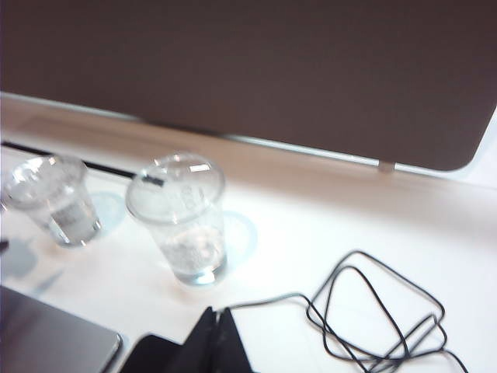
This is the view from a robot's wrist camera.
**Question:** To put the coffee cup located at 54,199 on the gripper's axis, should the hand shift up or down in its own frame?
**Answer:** Down.

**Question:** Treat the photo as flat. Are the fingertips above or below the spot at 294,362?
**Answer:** Above.

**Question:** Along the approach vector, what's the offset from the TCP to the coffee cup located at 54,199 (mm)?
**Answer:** 275 mm.

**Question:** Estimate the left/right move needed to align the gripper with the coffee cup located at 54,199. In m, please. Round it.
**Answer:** 0.23 m left.

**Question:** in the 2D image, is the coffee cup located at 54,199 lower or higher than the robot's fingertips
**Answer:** Higher.

